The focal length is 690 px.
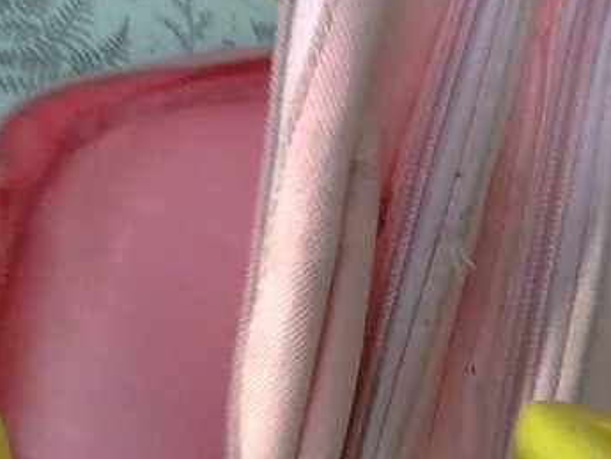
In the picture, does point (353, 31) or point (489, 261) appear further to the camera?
point (489, 261)

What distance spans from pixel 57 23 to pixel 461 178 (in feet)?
0.967

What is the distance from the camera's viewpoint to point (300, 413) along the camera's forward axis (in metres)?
0.133

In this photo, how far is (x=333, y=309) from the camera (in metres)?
0.137

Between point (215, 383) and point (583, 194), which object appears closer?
point (583, 194)

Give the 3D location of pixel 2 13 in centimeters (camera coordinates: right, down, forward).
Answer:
(-16.5, -11.7, 35.7)

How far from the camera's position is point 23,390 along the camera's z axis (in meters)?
0.217

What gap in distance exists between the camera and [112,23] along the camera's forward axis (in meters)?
0.381

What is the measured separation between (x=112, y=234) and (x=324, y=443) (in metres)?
0.133

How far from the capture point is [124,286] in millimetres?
236

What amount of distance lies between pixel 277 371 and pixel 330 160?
41 mm

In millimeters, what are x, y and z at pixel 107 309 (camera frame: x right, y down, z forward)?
(-67, 27, 232)

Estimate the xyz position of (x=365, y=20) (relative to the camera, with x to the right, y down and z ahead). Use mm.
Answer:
(12, -41, 133)

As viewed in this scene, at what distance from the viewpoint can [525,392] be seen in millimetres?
153

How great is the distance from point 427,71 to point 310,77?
0.034 meters

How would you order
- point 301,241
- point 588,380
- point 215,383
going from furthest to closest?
point 215,383 > point 588,380 > point 301,241

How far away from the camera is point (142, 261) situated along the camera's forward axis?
0.241m

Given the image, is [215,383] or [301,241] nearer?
[301,241]

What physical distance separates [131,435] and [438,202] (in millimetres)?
129

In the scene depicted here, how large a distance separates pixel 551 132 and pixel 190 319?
5.24 inches

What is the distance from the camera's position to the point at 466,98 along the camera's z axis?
0.152 meters

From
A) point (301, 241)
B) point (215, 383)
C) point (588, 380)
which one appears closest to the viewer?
point (301, 241)

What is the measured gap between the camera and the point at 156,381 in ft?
0.744
